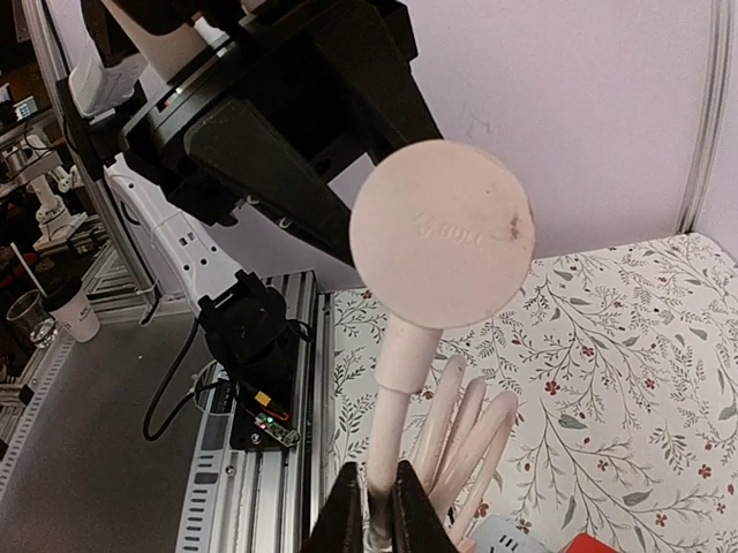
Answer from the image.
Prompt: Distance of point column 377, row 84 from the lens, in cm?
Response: 9 cm

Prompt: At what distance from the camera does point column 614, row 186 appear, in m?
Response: 0.57 m

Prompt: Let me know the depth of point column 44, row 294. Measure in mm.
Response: 519 mm

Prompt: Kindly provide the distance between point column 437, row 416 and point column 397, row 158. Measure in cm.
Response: 7 cm

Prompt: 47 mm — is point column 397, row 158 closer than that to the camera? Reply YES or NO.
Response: NO

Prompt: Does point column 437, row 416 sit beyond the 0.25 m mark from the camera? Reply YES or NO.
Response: NO

